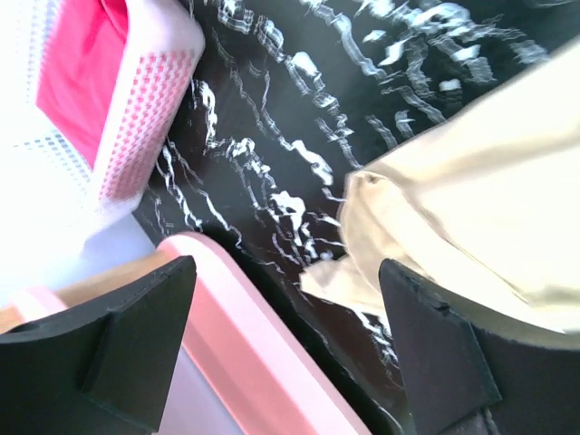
The surface at (51, 221) further away than the surface at (160, 362)?
Yes
The surface at (160, 362) to the surface at (51, 221), how far? A rough figure will do.
46 cm
In terms of distance from the camera, does the surface at (160, 124) exceed the surface at (343, 81)?
Yes
Does the surface at (76, 221) or the surface at (362, 332) sit farther from the camera?
The surface at (76, 221)
